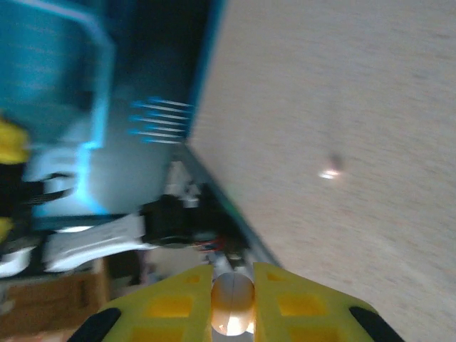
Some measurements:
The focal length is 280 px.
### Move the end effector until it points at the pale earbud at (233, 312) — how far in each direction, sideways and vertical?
Aligning the claw with the pale earbud at (233, 312) in the gripper's frame takes 0 mm to the left and 3 mm down.

